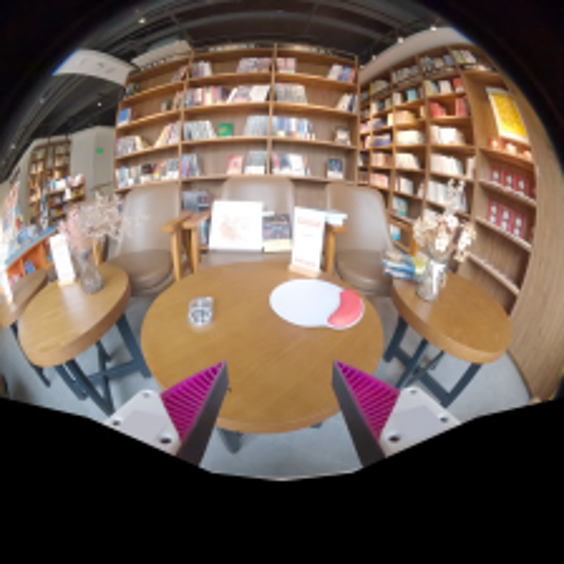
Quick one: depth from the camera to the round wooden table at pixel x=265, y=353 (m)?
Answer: Approximately 0.422 metres.
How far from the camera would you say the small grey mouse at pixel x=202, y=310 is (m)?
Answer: Approximately 0.498 metres.
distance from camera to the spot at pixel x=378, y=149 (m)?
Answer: Approximately 3.097 metres.
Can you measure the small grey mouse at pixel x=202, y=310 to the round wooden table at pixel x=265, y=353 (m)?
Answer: Approximately 0.189 metres.
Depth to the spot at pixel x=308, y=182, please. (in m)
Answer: Approximately 2.279 metres.
